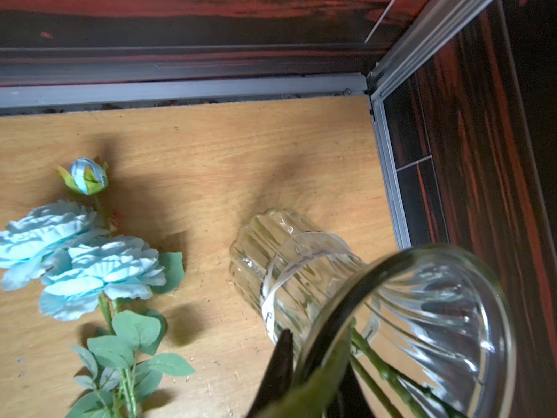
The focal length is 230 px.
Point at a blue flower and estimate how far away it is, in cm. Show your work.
Pixel: (59, 225)
Edge pixels: (30, 212), (61, 272)
Apparent span = √((61 − 30)² + (272 − 212)²) = 68 px
Physical span ≈ 5.1 cm
Distance from the camera = focal length × physical span / apparent span = 230 × 5.1 / 68 = 17.2 cm
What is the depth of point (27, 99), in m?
0.23
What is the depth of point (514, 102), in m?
0.21
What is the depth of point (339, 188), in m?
0.31
